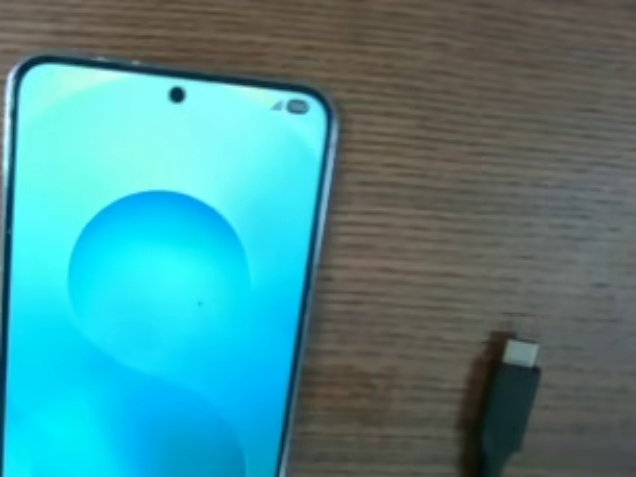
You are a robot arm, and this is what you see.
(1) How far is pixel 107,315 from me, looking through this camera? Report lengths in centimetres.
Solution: Pixel 107,315 is at a depth of 14.6 cm.
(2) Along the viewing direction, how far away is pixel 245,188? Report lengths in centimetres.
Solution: The z-distance from the camera to pixel 245,188 is 15.0 cm.
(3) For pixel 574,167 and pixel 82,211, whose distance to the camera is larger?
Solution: Between pixel 574,167 and pixel 82,211, the object deeper in the scene is pixel 574,167.
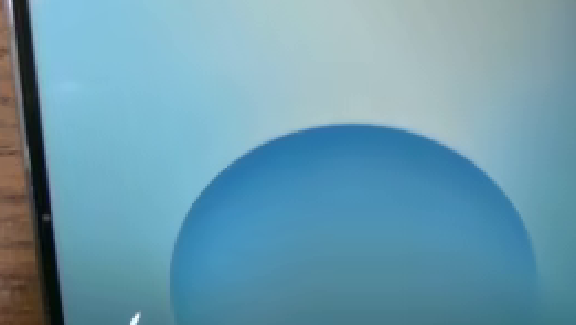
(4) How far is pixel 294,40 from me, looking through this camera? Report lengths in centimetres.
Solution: Pixel 294,40 is at a depth of 7.3 cm.
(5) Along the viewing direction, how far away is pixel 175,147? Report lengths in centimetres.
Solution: The z-distance from the camera to pixel 175,147 is 7.8 cm.
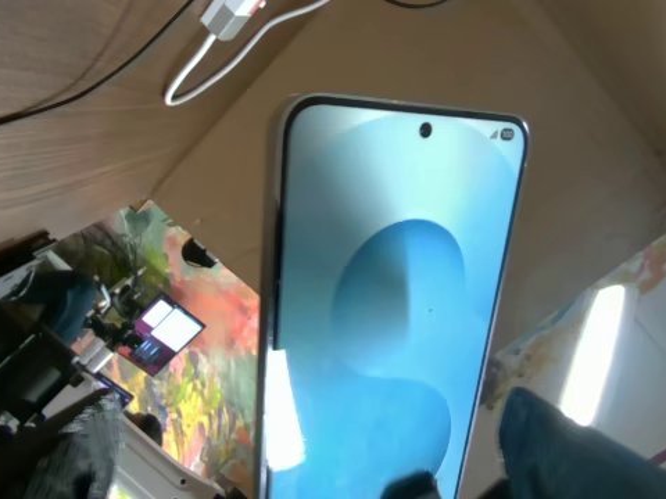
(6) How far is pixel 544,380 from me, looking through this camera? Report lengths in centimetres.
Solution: Pixel 544,380 is at a depth of 249.5 cm.
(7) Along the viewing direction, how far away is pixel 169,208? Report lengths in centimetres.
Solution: The z-distance from the camera to pixel 169,208 is 93.7 cm.
